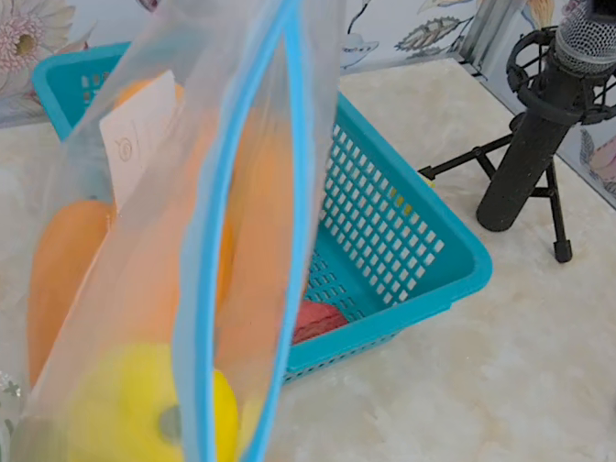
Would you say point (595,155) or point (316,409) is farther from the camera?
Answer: Point (595,155).
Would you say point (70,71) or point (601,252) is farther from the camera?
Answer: Point (601,252).
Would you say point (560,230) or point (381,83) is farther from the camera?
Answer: Point (381,83).
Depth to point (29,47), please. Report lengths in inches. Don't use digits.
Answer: Twenty-four inches.
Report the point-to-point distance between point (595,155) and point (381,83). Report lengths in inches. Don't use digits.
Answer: Eleven inches.
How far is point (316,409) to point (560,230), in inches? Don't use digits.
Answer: Thirteen inches.
